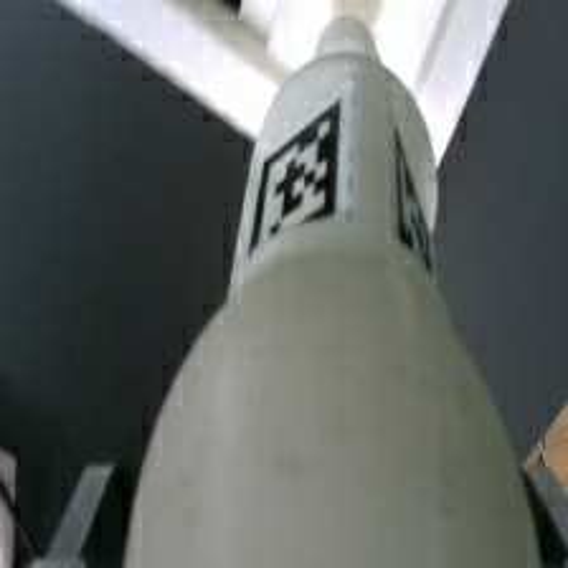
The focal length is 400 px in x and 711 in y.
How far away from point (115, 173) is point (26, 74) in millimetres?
56

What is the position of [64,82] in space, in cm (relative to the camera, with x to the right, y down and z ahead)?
(-12.9, -6.4, 23.3)

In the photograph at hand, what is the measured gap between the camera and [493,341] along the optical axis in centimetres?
27.7

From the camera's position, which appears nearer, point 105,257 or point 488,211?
point 488,211

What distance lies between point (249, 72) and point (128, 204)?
0.11 m

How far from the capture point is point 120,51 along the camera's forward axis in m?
0.23

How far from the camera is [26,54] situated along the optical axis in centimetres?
22.8

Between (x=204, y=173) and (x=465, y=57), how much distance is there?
0.15 metres

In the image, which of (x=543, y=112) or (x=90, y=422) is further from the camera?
(x=90, y=422)

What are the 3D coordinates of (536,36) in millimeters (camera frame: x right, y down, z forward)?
(129, -71, 208)

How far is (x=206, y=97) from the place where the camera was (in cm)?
19.6

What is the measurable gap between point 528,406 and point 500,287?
71 mm

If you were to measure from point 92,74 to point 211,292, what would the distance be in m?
0.10

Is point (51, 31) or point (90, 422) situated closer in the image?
point (51, 31)

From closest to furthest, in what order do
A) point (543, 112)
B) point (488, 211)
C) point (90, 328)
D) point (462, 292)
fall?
point (543, 112), point (488, 211), point (462, 292), point (90, 328)

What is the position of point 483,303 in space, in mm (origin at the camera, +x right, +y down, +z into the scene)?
(129, 9, 267)

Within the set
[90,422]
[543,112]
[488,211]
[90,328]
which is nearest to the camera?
[543,112]

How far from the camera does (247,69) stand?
0.19m

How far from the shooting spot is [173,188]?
0.25 meters

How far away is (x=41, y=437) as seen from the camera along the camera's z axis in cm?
34.1

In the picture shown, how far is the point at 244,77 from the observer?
0.19m

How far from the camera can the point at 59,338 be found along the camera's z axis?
0.30 meters

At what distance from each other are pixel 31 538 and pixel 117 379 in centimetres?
13.4
